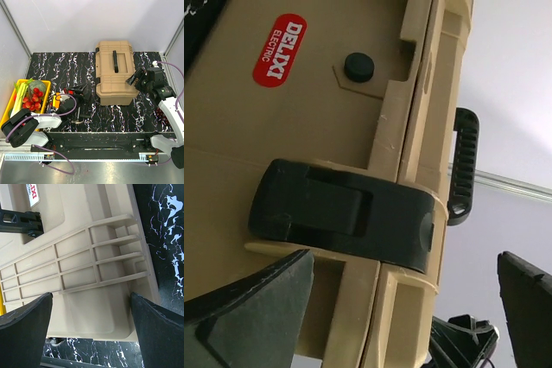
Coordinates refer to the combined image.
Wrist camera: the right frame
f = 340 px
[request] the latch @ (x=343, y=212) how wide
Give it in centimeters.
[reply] 4.8 cm
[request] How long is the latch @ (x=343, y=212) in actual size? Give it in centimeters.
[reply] 10.7 cm
